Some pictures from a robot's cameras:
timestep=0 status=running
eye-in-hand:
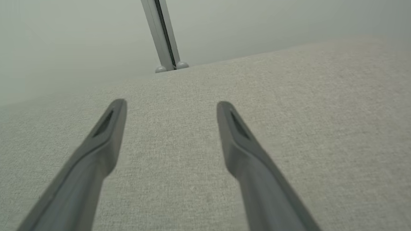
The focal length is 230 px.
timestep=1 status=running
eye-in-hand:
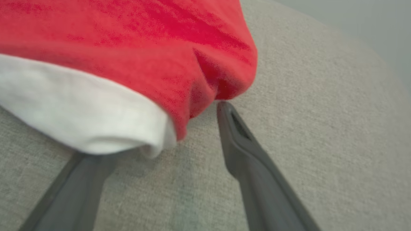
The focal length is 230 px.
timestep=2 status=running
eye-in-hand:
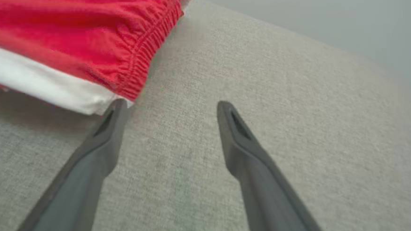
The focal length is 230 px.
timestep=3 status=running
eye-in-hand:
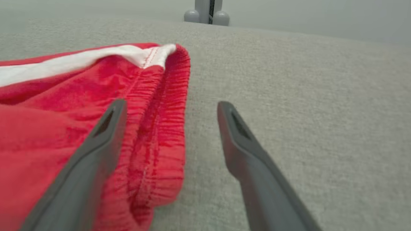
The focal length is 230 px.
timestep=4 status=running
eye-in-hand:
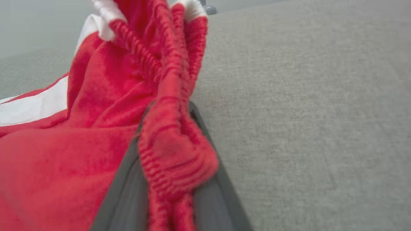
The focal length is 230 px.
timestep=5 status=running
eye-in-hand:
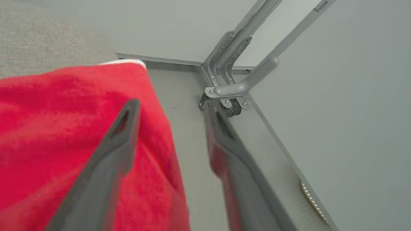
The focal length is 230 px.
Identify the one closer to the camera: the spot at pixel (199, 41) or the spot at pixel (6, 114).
The spot at pixel (6, 114).
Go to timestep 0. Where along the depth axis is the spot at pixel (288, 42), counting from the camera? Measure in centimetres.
69 centimeters.
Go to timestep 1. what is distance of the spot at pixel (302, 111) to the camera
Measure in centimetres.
19 centimeters.
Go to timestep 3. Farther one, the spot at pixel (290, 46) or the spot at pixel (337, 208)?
The spot at pixel (290, 46).
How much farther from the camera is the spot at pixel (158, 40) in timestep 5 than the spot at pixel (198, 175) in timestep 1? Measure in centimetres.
55 centimeters.
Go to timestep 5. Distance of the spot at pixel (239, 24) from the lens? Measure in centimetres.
76 centimeters.
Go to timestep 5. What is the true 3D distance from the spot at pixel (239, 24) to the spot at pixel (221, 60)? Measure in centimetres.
15 centimeters.
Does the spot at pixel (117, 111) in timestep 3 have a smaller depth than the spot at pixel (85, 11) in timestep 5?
Yep.
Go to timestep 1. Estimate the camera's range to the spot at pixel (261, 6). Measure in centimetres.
30 centimeters.
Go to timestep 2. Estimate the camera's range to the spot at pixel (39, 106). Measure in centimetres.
13 centimeters.
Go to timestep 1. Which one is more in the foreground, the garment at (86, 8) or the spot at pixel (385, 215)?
The garment at (86, 8).
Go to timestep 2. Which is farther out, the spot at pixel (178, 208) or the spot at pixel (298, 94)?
The spot at pixel (298, 94).
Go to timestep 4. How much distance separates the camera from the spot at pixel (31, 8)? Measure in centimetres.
55 centimeters.
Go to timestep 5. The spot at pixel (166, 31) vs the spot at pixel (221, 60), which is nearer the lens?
The spot at pixel (166, 31).
